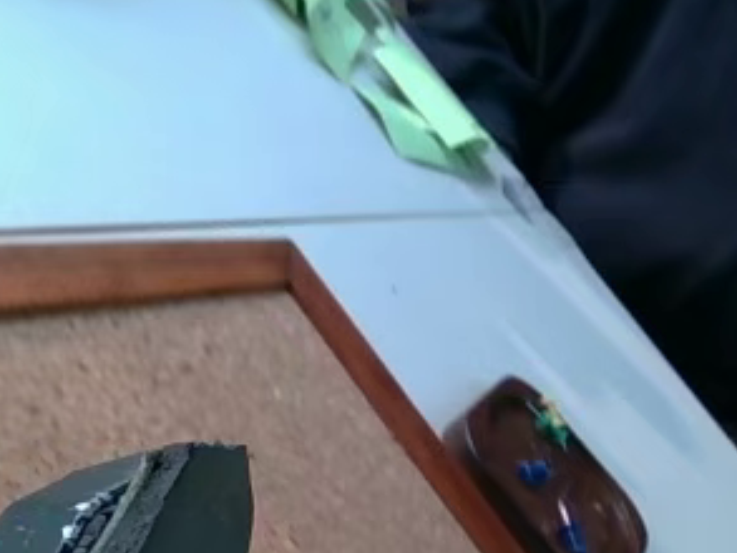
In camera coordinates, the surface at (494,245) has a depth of 0.534 meters.
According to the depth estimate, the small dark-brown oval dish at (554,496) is 0.343 meters from the camera.
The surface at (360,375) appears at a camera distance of 0.316 meters.
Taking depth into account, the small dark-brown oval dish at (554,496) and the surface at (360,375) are 0.087 meters apart.
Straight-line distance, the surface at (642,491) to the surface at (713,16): 0.422 meters.
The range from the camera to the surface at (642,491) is 0.436 meters.
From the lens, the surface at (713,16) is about 0.720 meters away.
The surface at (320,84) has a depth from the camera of 0.494 meters.
